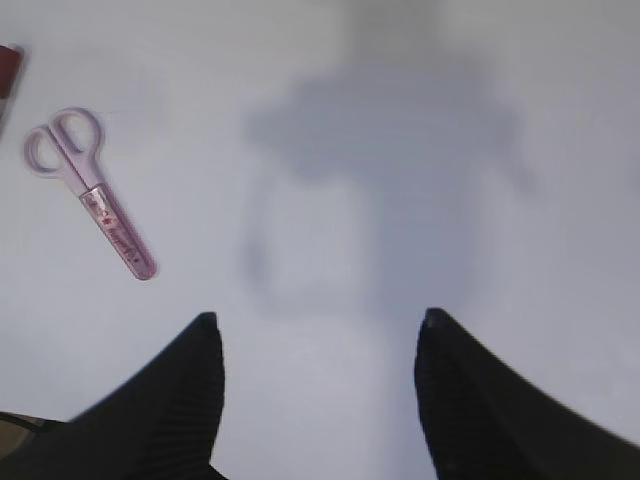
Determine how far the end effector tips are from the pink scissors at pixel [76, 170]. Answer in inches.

10.4

